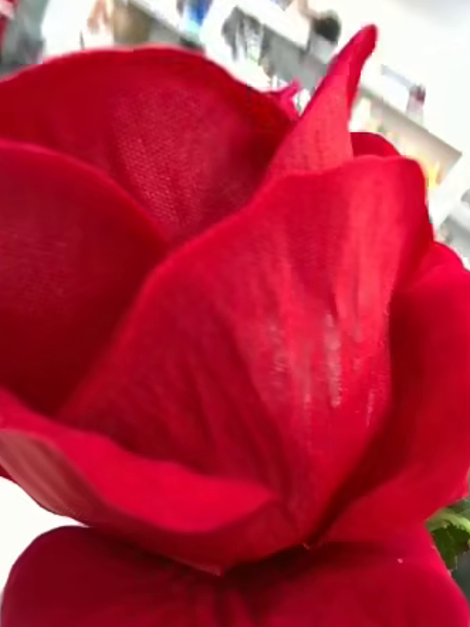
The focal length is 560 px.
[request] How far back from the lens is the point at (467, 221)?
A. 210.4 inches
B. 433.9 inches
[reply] A
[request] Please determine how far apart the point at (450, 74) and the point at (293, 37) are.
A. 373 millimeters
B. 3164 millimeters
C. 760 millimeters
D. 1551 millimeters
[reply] D
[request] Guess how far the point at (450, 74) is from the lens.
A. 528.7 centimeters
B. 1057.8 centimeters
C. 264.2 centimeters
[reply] A
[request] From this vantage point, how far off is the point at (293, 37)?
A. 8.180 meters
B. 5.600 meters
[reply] B
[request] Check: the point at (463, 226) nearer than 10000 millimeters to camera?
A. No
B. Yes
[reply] B
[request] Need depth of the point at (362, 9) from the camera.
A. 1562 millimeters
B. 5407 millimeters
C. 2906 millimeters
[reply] B
